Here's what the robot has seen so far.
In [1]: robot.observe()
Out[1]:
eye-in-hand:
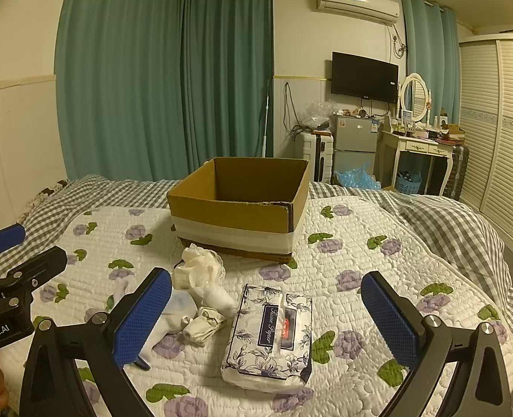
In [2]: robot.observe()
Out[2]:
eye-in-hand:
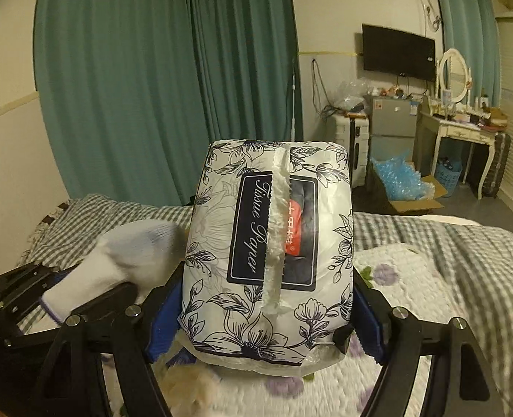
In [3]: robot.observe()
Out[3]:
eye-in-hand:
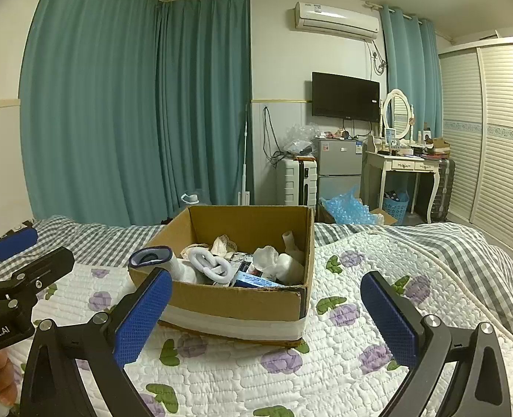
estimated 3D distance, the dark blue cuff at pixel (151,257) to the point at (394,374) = 1 foot
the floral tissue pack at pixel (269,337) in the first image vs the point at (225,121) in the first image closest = The floral tissue pack at pixel (269,337) in the first image
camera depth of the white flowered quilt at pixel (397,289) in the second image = 1 foot
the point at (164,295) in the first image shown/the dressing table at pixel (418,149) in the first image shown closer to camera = The point at (164,295) in the first image shown
